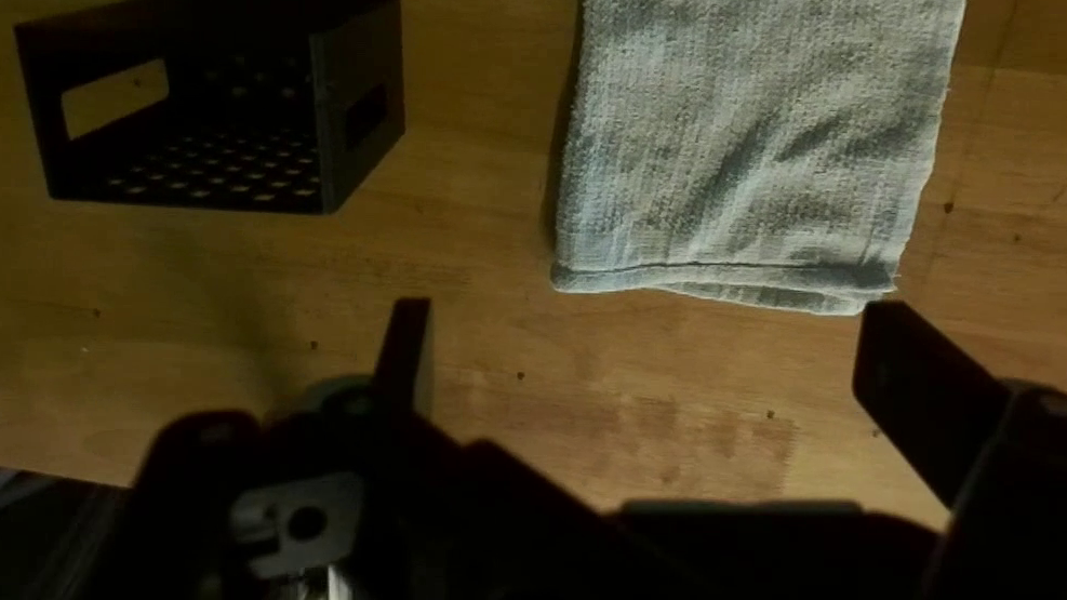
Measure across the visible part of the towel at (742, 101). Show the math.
True span ≈ 19.2 cm
Edges: (572, 75), (938, 131)
Apparent span = sqrt((938 - 572)^2 + (131 - 75)^2) = 370 px
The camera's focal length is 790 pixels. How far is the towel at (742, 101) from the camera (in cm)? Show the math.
Depth = focal length * true span / apparent span = 790 * 19.2 / 370 = 41.0 cm
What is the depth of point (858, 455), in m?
0.510
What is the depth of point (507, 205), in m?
0.478
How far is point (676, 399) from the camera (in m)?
0.515
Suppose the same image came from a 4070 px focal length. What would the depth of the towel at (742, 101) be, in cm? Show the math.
Depth = focal length * true span / apparent span = 4070 * 19.2 / 370 = 211.2 cm
